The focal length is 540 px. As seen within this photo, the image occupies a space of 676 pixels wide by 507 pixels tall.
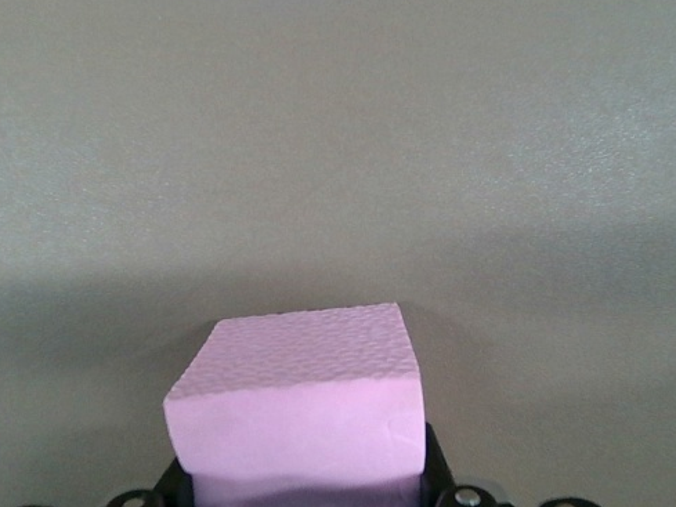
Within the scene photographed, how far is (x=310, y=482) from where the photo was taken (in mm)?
123

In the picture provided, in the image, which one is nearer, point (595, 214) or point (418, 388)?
point (418, 388)

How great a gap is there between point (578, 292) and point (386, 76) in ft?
0.328

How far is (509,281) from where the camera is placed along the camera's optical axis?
184mm

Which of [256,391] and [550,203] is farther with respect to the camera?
[550,203]

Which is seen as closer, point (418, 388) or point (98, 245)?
point (418, 388)

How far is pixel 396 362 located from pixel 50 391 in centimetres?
13.5

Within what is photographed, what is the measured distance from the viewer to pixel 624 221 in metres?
0.182

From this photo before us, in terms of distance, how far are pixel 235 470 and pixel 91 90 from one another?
0.140 m

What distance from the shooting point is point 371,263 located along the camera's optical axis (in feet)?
0.610

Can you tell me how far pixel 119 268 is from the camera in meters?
0.190

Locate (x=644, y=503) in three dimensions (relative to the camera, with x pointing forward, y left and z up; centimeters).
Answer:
(18.6, -10.9, -8.9)

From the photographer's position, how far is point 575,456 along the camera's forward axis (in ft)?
0.610

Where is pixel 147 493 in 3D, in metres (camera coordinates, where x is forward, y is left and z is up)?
(0.116, 0.041, -0.052)

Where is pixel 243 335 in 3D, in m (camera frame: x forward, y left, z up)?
(0.163, 0.028, -0.025)

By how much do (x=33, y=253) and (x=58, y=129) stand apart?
1.77 inches

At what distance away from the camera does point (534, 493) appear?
18.7 cm

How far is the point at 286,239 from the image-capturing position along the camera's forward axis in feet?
0.614

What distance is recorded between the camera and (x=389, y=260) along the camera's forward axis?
186 mm

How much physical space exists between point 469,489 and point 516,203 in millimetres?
102
